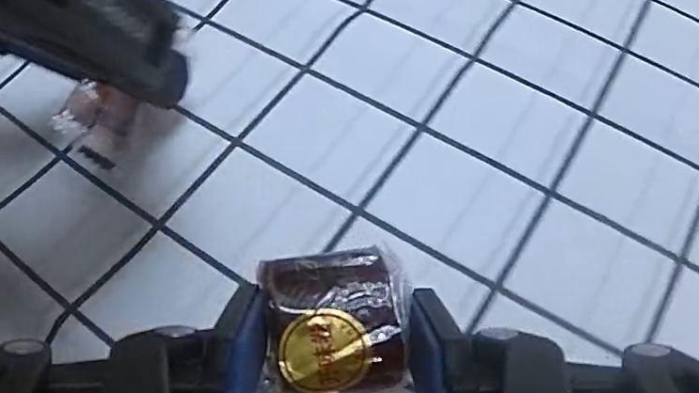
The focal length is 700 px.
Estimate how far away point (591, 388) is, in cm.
8.9
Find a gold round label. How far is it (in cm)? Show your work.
Pixel: (324, 350)
Edge pixels: (278, 351), (369, 351)
Size in the image = 369 - 278 = 91 px
Physical size: about 1.8 cm
Distance = focal length * physical size / size in the image = 700 * 1.8 / 91 = 13.8 cm
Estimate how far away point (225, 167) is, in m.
0.22
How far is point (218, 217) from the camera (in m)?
0.21
